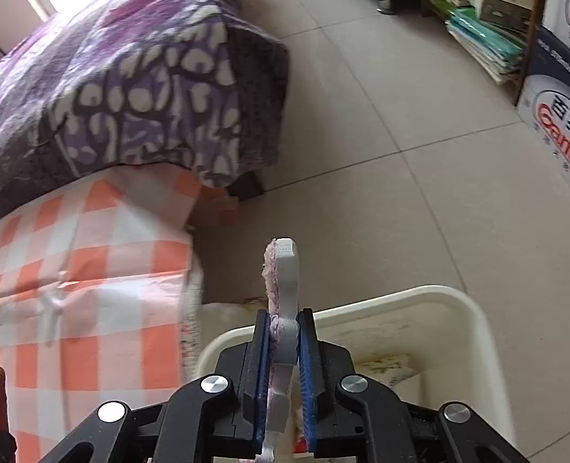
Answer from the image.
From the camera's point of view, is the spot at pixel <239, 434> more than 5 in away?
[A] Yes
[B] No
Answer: B
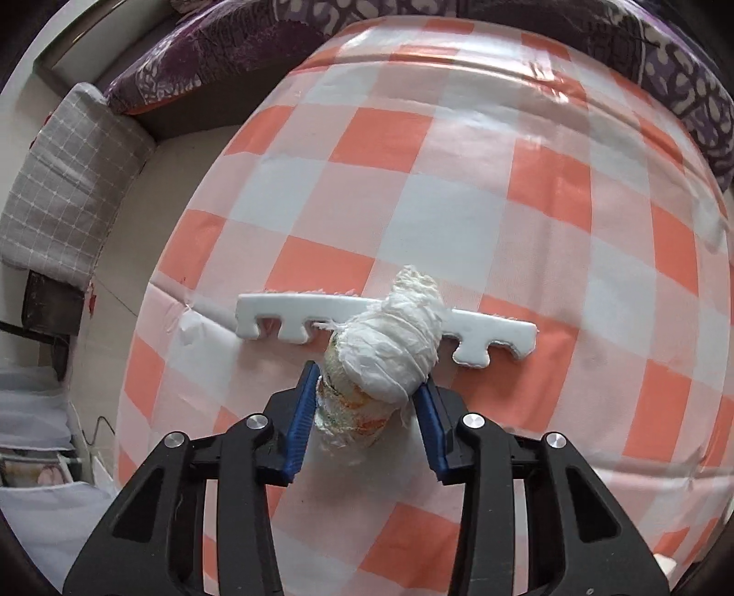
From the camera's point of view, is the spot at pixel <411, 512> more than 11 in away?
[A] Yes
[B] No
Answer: B
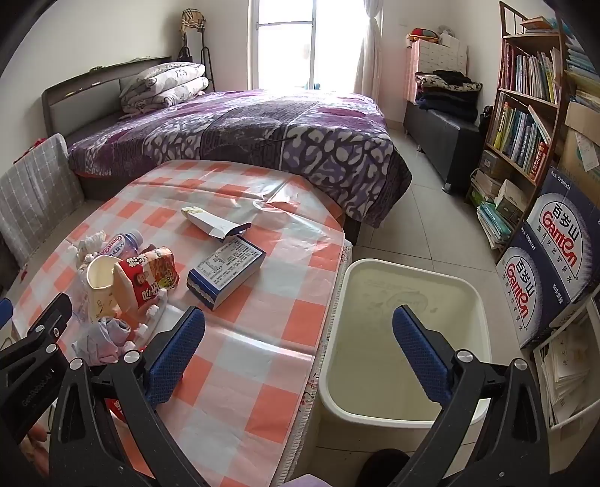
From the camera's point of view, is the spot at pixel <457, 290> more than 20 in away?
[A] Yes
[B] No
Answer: B
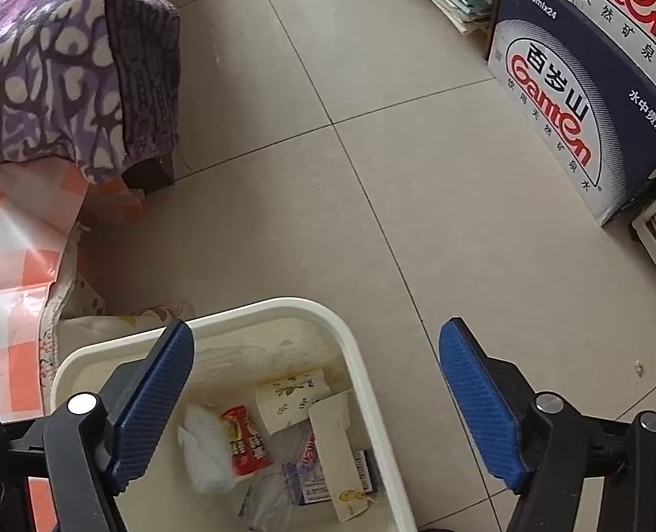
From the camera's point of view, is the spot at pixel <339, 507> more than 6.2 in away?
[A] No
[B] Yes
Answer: B
